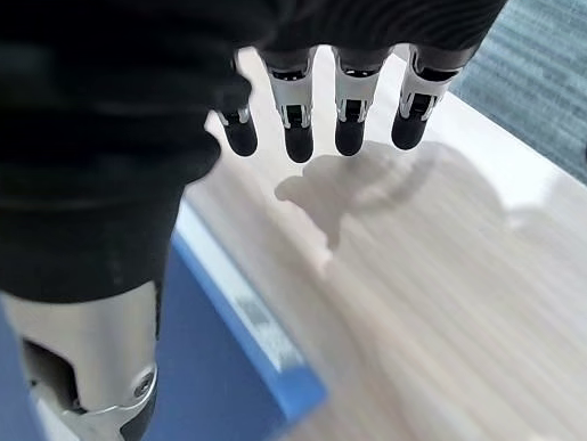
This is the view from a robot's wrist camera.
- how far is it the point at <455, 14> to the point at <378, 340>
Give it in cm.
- ~16.1 centimeters
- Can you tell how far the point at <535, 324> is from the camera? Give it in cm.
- ~16.9 centimeters
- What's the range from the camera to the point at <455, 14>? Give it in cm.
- ~8.4 centimeters
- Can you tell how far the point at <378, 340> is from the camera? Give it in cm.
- ~19.9 centimeters
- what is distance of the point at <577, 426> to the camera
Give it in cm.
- ~15.9 centimeters
